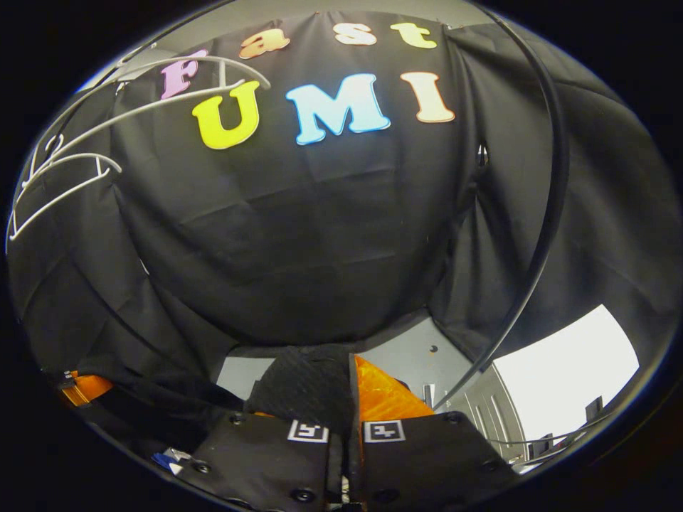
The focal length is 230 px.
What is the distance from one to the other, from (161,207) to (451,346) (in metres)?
1.440

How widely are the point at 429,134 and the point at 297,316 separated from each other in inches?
39.22

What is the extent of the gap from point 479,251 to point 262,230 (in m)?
0.872

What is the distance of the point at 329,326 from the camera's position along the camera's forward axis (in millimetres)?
988

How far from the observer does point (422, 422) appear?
0.058 metres

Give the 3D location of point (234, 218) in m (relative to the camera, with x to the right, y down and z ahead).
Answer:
(-0.393, -0.157, 0.759)

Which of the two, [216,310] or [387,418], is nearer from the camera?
[387,418]

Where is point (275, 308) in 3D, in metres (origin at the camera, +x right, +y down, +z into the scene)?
(-0.282, 0.256, 0.918)

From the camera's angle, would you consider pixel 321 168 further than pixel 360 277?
No

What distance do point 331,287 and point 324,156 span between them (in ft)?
1.869

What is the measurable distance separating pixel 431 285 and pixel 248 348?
1.022 metres

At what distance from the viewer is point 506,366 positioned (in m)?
0.325

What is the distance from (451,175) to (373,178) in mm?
318

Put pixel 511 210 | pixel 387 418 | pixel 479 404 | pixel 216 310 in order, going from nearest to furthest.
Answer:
pixel 387 418, pixel 479 404, pixel 511 210, pixel 216 310

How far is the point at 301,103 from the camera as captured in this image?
2.046ft

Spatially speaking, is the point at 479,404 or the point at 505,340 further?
the point at 505,340

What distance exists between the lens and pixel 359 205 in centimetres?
79.5

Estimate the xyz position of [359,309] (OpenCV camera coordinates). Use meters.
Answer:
(0.079, 0.267, 0.967)

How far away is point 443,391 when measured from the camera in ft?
2.297

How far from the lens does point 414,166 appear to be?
0.735m

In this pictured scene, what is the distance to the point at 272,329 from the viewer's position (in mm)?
968

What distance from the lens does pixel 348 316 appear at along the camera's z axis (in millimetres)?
975

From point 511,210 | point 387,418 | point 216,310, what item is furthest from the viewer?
point 216,310
